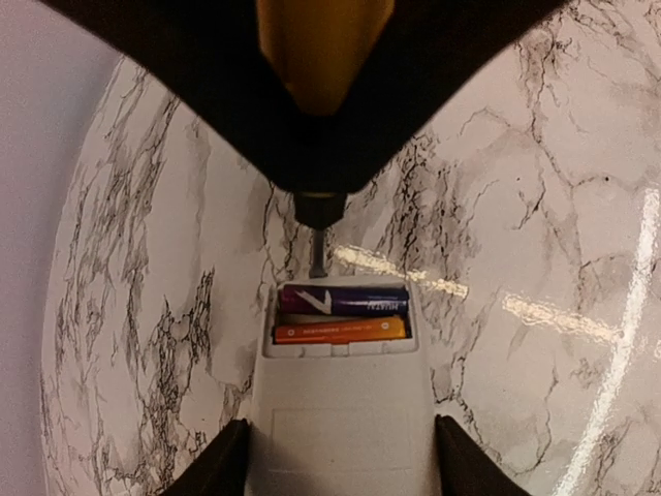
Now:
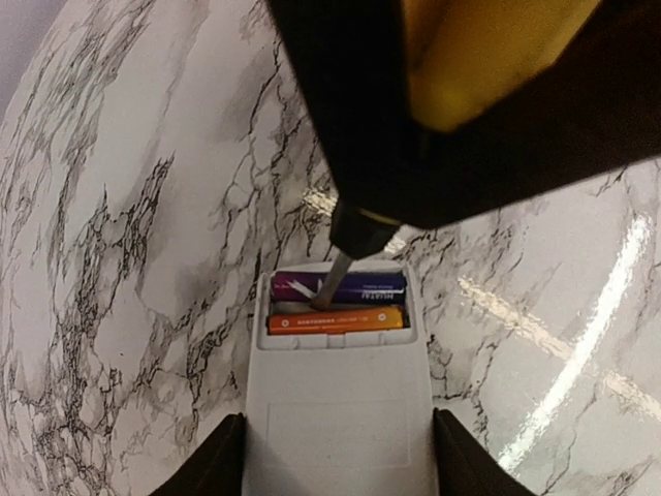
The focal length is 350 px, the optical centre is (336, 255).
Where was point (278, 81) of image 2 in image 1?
[275, 200]
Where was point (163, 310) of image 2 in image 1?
[230, 380]
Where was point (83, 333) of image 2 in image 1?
[168, 410]
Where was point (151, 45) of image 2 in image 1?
[172, 180]
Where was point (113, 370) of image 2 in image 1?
[197, 433]
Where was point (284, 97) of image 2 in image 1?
[282, 212]
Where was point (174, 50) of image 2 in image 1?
[192, 183]
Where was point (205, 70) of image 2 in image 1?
[220, 198]
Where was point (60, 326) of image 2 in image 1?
[147, 408]
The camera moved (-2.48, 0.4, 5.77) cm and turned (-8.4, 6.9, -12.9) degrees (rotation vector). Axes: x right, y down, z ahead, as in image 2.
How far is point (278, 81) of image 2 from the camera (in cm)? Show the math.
Same point in image 1: (275, 200)
Lens distortion: too large to triangulate
Depth by eye ~ 14.7 cm
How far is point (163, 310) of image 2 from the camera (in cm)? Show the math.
Same point in image 1: (230, 380)
Lens distortion: too large to triangulate
Depth by eye ~ 15.6 cm
